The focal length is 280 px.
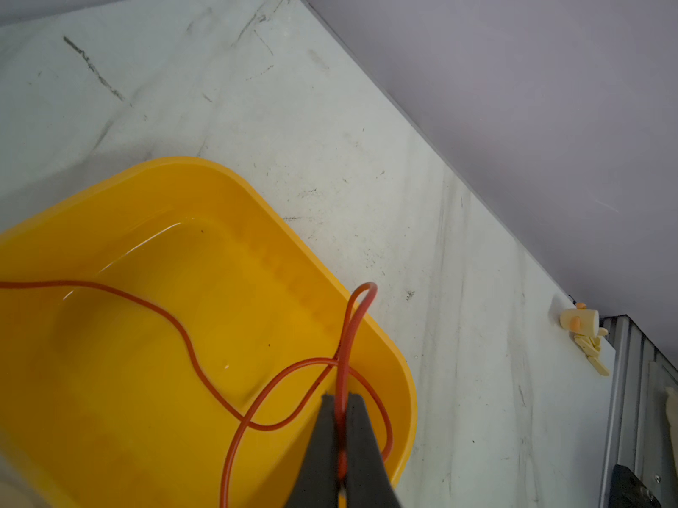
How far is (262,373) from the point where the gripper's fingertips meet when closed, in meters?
0.149

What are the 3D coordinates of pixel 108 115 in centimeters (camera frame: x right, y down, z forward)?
(-19.6, -11.0, 24.6)

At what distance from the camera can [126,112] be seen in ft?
0.826

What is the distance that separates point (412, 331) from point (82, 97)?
13.95 inches

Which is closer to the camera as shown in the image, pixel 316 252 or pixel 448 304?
pixel 316 252

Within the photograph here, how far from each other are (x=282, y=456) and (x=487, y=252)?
1.050 feet

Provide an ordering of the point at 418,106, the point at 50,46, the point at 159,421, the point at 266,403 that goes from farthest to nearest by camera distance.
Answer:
the point at 418,106, the point at 50,46, the point at 266,403, the point at 159,421

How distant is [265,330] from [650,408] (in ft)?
1.779

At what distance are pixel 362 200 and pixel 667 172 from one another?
349 millimetres

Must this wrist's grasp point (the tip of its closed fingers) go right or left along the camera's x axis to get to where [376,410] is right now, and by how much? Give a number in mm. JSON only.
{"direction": "right", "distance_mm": 29}

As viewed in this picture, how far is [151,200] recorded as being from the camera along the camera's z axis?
0.199m

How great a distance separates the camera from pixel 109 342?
19.5 cm

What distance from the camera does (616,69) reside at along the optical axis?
293mm

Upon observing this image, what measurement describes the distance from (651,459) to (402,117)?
52.9 cm

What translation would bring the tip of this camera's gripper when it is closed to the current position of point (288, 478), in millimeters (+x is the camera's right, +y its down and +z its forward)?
(-37, 103, 115)

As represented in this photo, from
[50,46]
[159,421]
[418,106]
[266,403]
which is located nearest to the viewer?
[159,421]

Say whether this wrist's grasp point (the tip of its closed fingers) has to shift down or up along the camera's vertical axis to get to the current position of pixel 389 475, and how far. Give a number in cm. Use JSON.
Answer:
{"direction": "down", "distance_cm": 7.9}

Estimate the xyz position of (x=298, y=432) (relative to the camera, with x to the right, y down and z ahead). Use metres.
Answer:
(-0.031, 0.128, 0.222)

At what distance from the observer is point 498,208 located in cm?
46.8

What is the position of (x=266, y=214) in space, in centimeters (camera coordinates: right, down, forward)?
(-5.1, -2.6, 20.3)

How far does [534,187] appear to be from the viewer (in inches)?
16.33

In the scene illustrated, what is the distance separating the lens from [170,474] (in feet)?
0.607

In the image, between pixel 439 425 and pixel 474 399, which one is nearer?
pixel 439 425

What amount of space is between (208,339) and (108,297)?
2.81 inches

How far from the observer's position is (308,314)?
24.9cm

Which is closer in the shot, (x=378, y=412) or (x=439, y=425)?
(x=378, y=412)

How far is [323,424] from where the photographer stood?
0.079 meters
